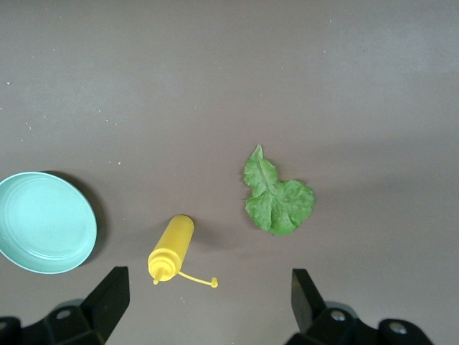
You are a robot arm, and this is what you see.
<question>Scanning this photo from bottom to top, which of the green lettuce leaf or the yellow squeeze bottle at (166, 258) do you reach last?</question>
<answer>The green lettuce leaf.</answer>
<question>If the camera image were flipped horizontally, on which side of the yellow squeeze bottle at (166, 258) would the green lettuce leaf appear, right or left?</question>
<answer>Left.</answer>
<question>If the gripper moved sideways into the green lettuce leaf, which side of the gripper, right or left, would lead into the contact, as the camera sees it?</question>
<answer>Right.</answer>
